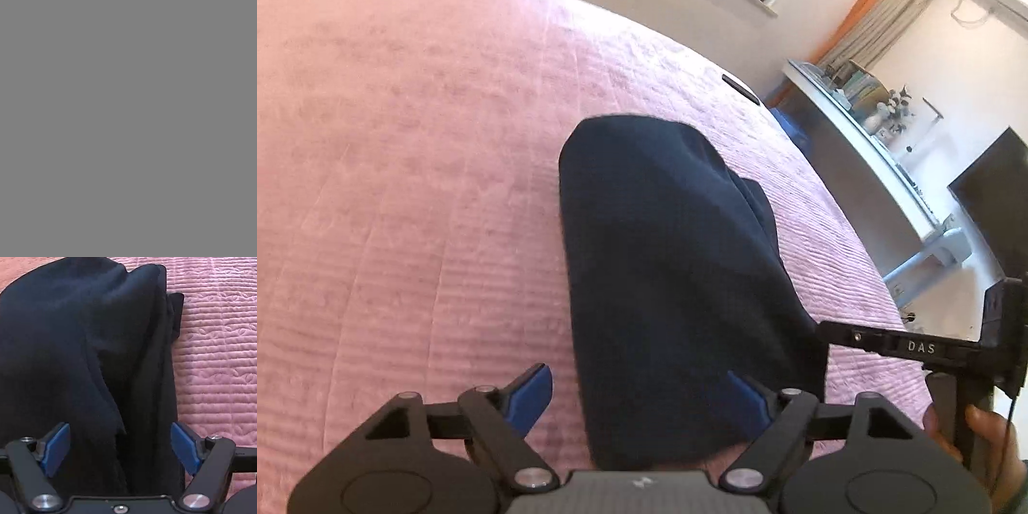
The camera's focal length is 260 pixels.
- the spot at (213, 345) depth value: 0.280 m
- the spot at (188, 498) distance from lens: 0.060 m
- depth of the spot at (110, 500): 0.060 m
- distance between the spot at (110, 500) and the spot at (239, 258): 0.431 m
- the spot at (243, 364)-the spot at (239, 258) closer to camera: the spot at (243, 364)
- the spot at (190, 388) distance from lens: 0.258 m
